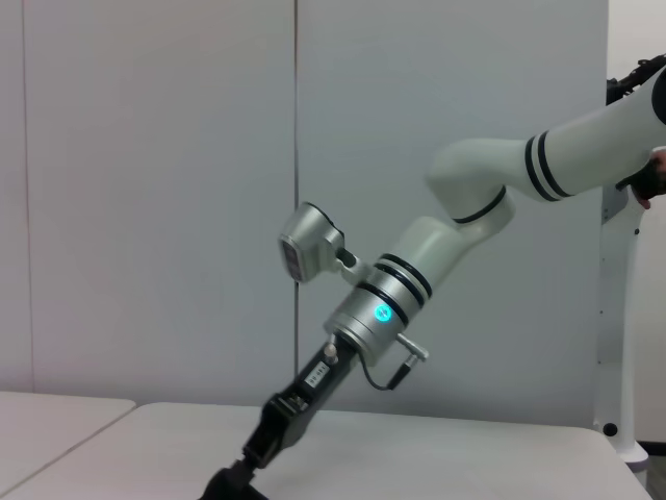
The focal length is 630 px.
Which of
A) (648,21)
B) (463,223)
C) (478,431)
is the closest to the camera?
(463,223)

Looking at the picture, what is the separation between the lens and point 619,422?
1.690 m

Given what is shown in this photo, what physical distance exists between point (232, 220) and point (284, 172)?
9.5 centimetres

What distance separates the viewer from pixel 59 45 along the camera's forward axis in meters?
0.855

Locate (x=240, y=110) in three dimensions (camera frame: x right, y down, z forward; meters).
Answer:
(-0.110, -0.184, 0.821)

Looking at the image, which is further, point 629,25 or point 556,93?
point 629,25

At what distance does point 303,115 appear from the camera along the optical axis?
0.807m

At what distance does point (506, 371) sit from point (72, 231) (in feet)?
1.981

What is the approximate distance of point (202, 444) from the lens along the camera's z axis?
69.7cm

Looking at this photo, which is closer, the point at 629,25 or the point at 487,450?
the point at 487,450

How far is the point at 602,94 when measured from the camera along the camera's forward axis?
74.8 cm

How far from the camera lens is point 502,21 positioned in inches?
29.80

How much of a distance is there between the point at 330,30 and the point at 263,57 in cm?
9.1

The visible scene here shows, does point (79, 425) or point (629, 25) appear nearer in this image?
point (79, 425)

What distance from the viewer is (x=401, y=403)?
2.678 feet

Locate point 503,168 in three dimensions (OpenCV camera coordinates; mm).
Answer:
(148, -71, 531)

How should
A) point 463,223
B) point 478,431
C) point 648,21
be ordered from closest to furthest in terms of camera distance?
point 463,223
point 478,431
point 648,21

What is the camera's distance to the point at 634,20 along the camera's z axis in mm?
1965

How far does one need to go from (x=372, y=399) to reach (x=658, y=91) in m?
0.520

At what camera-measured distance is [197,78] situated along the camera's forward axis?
32.53 inches

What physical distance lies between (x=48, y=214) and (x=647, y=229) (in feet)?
6.036

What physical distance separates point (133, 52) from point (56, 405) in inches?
18.59

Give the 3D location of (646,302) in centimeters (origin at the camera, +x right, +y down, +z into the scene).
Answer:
(103.8, 15.9, 207.6)
